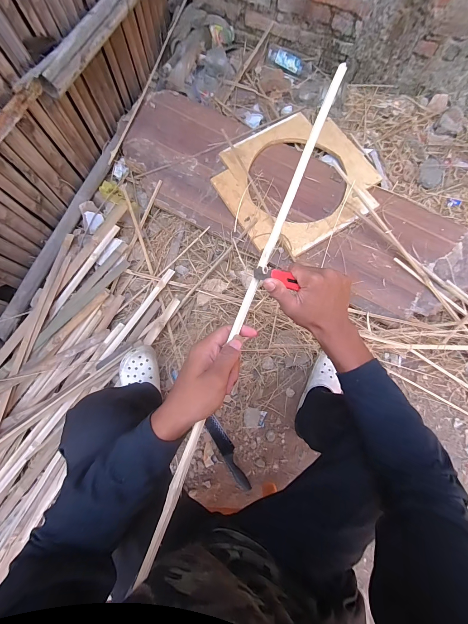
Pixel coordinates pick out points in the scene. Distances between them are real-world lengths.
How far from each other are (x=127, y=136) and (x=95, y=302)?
0.604 m

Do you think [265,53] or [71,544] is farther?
[265,53]

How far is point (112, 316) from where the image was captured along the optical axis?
0.838 m

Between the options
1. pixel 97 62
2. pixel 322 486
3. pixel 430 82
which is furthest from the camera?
pixel 430 82

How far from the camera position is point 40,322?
2.556 ft

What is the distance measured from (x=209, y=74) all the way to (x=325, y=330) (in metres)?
1.184

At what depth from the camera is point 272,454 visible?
0.805 metres

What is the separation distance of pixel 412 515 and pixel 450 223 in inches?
36.76

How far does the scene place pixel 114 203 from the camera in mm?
935

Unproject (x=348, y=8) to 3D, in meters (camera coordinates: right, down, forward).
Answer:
(0.377, -0.997, 0.901)

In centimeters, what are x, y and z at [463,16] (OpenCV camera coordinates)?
(70.7, -91.2, 84.5)

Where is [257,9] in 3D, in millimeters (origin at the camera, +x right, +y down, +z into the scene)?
(86, -1110, 1006)

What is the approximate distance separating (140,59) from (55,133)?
485 millimetres

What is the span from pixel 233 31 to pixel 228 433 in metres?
1.477

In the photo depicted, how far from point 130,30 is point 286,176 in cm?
69.3

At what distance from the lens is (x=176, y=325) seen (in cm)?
85.8

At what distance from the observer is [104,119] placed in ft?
3.029

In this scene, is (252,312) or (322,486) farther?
(252,312)

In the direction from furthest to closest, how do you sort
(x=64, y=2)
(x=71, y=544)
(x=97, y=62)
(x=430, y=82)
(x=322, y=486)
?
(x=430, y=82)
(x=97, y=62)
(x=64, y=2)
(x=322, y=486)
(x=71, y=544)

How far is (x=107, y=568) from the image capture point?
329 millimetres

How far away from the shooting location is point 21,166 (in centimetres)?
71.5

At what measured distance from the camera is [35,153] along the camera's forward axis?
29.22 inches

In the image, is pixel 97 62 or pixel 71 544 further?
pixel 97 62
